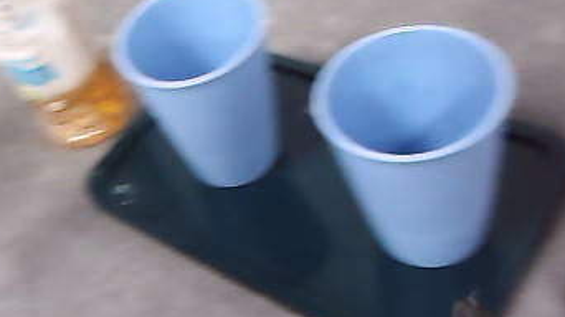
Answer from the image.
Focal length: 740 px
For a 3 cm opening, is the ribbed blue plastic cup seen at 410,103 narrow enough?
no
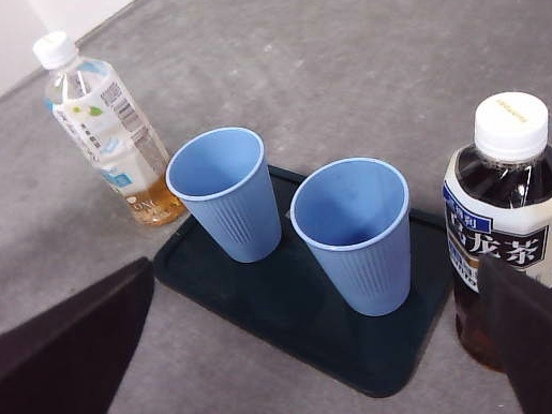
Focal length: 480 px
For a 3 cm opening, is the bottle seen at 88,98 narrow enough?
no
